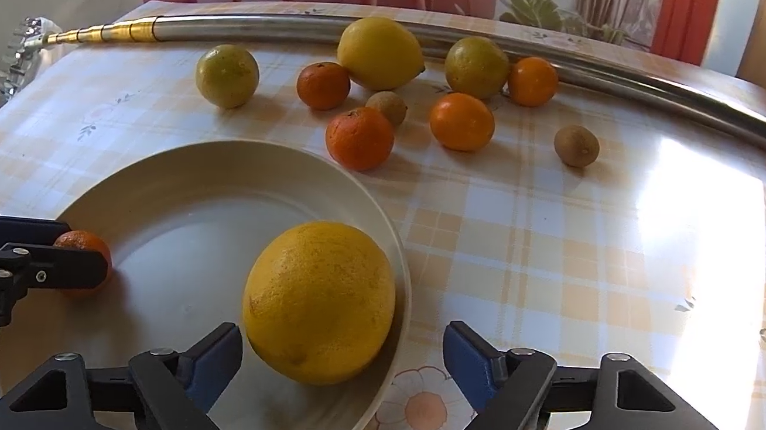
the big lemon at pixel (x=319, y=297) - width (centimetres) = 5
which farther the smooth orange at pixel (x=458, y=120) or the big lemon at pixel (x=319, y=297) = smooth orange
viewer distance to the kiwi at pixel (x=575, y=144) (centimetres) = 24
